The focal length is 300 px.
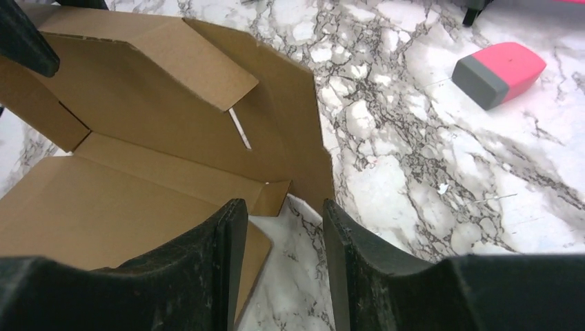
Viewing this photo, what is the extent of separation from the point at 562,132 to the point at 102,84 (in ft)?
1.044

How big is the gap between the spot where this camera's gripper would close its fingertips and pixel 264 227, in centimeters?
6.9

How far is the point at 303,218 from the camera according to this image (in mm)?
211

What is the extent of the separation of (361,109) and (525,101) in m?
0.124

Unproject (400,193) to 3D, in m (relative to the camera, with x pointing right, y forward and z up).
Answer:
(0.074, 0.208, -0.018)

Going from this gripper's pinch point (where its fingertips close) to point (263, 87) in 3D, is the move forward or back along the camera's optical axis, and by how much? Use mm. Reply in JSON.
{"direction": "back", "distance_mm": 23}

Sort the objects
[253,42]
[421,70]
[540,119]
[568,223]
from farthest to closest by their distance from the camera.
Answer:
[421,70]
[540,119]
[568,223]
[253,42]

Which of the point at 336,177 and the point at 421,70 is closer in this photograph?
the point at 336,177

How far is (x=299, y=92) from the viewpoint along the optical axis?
4.64 inches

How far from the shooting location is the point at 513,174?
201 mm

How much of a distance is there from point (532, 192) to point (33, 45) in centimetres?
27.8

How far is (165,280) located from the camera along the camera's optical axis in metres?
0.062

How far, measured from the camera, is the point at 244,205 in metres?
0.150

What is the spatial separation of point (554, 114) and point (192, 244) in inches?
10.45

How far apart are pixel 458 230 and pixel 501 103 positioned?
0.113 m

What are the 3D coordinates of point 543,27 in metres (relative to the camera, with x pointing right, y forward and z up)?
(0.222, 0.264, 0.124)

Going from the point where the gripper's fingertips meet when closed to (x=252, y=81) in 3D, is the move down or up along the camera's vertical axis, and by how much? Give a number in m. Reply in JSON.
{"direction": "up", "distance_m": 0.053}

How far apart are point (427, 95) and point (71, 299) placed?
26.2cm

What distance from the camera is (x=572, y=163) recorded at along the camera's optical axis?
19.8cm

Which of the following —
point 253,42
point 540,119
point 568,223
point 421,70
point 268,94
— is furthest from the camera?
point 421,70

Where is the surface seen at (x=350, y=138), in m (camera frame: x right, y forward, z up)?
(0.045, 0.238, 0.022)

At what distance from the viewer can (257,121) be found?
0.154 metres

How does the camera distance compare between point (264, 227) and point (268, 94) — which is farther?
point (264, 227)

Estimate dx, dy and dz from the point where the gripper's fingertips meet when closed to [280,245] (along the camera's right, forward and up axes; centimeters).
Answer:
(-0.4, 5.4, -3.4)

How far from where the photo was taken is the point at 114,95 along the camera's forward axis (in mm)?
200

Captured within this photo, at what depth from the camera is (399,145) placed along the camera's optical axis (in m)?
0.227

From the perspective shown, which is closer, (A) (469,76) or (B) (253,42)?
(B) (253,42)
